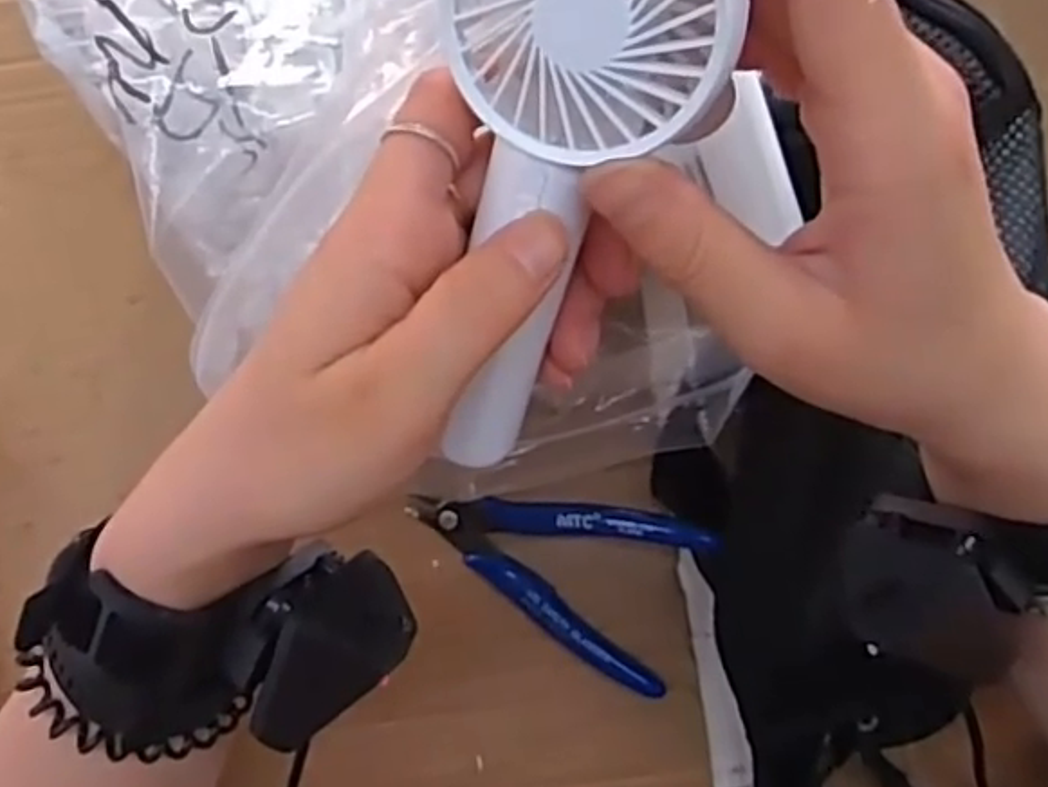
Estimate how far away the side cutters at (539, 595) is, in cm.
40.6
